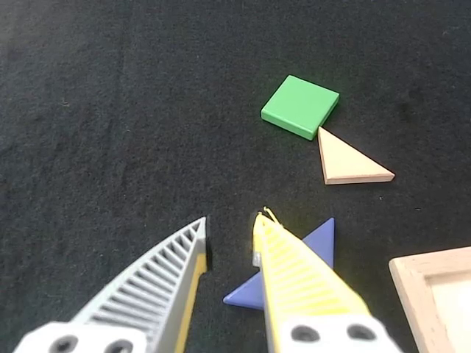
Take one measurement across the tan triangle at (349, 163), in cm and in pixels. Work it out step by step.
Actual size ≈ 2.2 cm
Opposite edges: (336, 184), (357, 151)
Size in the image = √((357 - 336)² + (184 - 151)²) = 39 px
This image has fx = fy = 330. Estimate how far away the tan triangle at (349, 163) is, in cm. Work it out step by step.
Distance = focal length · actual size / size in the image = 330 · 2.2 / 39 = 18.6 cm
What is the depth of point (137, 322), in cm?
7.6
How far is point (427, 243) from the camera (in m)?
0.162
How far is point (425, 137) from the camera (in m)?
0.191
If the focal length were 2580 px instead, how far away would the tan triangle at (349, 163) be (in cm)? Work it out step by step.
Distance = focal length · actual size / size in the image = 2580 · 2.2 / 39 = 145.5 cm
